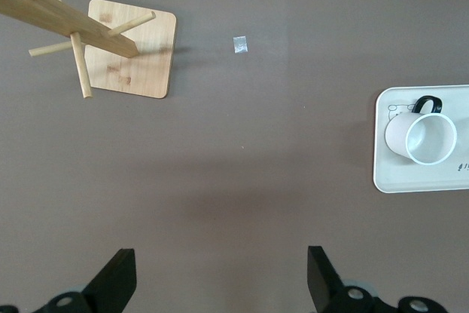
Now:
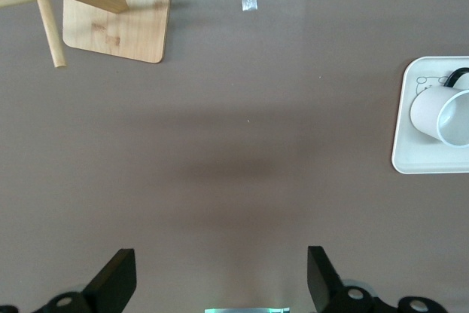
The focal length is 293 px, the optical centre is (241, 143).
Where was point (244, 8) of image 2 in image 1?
[236, 51]
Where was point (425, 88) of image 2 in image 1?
[396, 114]
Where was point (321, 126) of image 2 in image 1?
[307, 150]
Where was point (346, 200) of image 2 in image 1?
[335, 219]
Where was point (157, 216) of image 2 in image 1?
[160, 238]
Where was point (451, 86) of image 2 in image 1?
[418, 112]
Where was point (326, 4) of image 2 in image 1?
[305, 47]
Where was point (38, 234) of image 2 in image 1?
[47, 258]
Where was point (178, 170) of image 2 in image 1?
[180, 193]
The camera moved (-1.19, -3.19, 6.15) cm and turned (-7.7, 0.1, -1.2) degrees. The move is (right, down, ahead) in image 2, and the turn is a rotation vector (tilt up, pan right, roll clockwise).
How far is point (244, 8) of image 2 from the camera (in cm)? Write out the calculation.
In image 1: (236, 51)
Lens distortion: small
Corrected for the turn = (236, 51) rotated by (7.7, -0.1, 1.2) degrees = (238, 5)
Shift in x = 238 - 244 = -6 px, too small to triangulate
Estimated depth ~ 47.1 cm
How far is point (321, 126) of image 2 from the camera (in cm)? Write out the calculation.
In image 1: (307, 150)
Lens distortion: small
Corrected for the turn = (307, 150) rotated by (7.7, -0.1, 1.2) degrees = (307, 112)
Shift in x = 307 - 321 = -14 px
Pixels from centre = 307 - 241 = 66 px
Depth = (focal length * move right - pixels from centre * move ahead) / shift = (293 * (-1.19) - 66 * 6.15) / (-14) = (-348.67 - 405.9) / (-14) = -754.57 / (-14) = 53.9 cm
